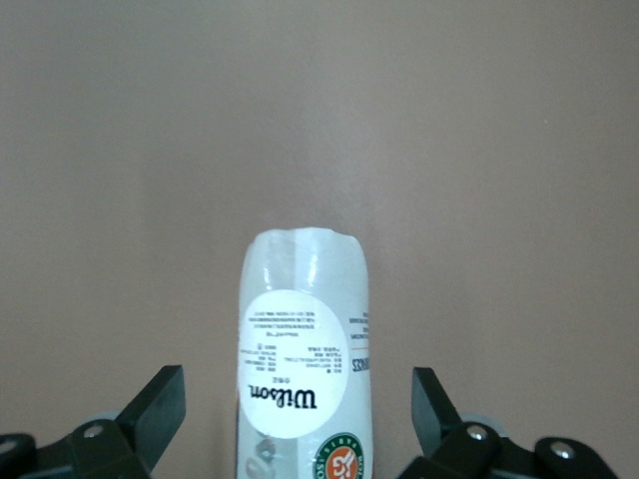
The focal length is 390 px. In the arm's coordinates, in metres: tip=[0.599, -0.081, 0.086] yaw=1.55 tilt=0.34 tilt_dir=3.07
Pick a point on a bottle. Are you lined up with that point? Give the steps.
Bottle: at (305, 424)
Going straight down, the gripper lands at: (300, 384)
Gap right in the image ≈ 0.002 m
Gap up in the image ≈ -0.019 m
Image right, in the arm's axes = (cos(yaw), sin(yaw)) = (cos(1.55), sin(1.55)) = (0.021, 1.000)
Image up, in the arm's axes = (-sin(yaw), cos(yaw)) = (-1.000, 0.021)
Move = gap right · image right + gap up · image up = 0.002 · (0.021, 1.000) + (-0.019) · (-1.000, 0.021) = (0.019, 0.002) m
Target = tip + move = (0.599, -0.081) + (0.019, 0.002) = (0.618, -0.079) m
Length of the move = √(0.019² + 0.002²) = 0.019 m
Lined up (within 0.02 m)? 0.019 < 0.02, so yes
